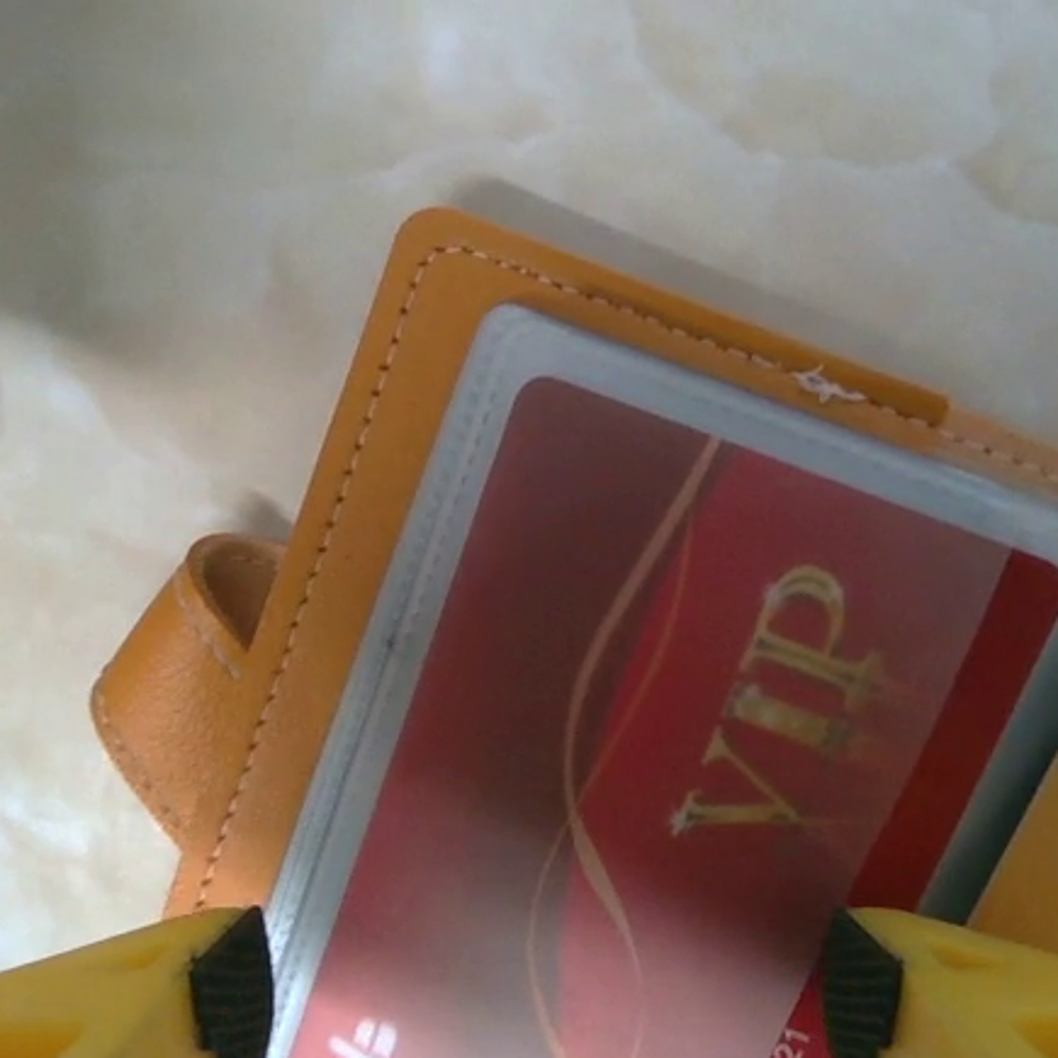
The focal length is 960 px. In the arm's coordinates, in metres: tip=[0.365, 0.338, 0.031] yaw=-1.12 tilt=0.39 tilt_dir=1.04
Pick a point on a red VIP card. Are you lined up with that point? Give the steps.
Red VIP card: at (689, 779)
Going straight down, the gripper lands at: (559, 932)
Error right in the picture ≈ 0.014 m
Error up in the picture ≈ 0.017 m
Picture right, in the arm's axes = (cos(yaw), sin(yaw)) = (cos(-1.12), sin(-1.12)) = (0.436, -0.900)
Picture up, in the arm's axes = (-sin(yaw), cos(yaw)) = (0.900, 0.436)
Move = error right × picture right + error up × picture up = 0.014 × (0.436, -0.900) + 0.017 × (0.900, 0.436) = (0.021, -0.005) m
Target = tip + move = (0.365, 0.338) + (0.021, -0.005) = (0.386, 0.333) m
Distance to move = √(0.021² + (-0.005)²) = 0.022 m
Lined up (within 0.02 m)? 0.022 ≥ 0.02, so no
